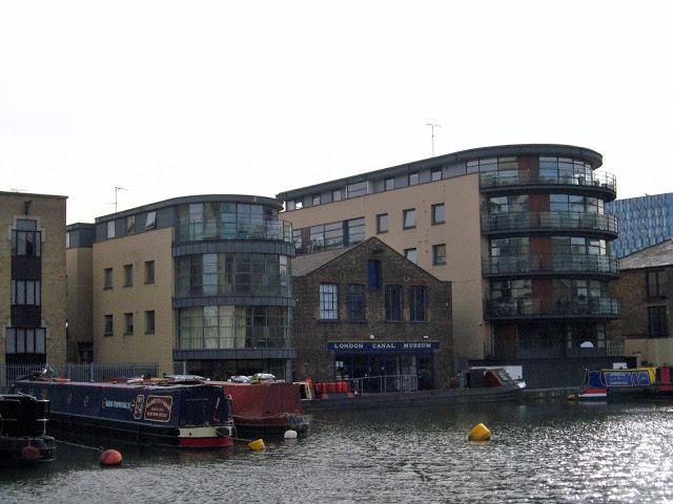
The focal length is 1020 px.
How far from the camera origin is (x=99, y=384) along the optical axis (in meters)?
39.5

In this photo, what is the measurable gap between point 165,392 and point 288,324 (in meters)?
22.3

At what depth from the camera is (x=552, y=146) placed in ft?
224

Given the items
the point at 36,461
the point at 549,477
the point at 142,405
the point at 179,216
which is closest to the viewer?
the point at 549,477

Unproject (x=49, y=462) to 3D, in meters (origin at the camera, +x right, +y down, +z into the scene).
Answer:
(-8.54, 6.28, 30.28)

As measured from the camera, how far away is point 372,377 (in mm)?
60344

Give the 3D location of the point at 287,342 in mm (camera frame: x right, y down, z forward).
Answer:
(-2696, 5016, 56062)

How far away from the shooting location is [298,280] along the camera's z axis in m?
58.8

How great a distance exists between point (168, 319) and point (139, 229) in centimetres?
685

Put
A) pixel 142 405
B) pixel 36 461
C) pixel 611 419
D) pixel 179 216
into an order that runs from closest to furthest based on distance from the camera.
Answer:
pixel 36 461
pixel 142 405
pixel 611 419
pixel 179 216

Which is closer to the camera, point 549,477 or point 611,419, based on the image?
point 549,477

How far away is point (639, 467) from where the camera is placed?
26.8 meters

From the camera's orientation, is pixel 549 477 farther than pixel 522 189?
No

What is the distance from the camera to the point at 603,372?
5816cm

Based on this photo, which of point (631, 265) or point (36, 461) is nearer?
point (36, 461)

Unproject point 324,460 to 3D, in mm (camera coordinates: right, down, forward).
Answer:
(-353, 6095, 29688)

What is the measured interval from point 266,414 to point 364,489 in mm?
13638

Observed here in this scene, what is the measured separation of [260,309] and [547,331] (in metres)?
23.4

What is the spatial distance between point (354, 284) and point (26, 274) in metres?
19.0

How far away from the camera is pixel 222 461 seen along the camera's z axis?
29875 millimetres

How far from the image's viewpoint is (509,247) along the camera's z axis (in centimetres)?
6812

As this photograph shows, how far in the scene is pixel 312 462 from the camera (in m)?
29.2

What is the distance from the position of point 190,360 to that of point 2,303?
33.5ft
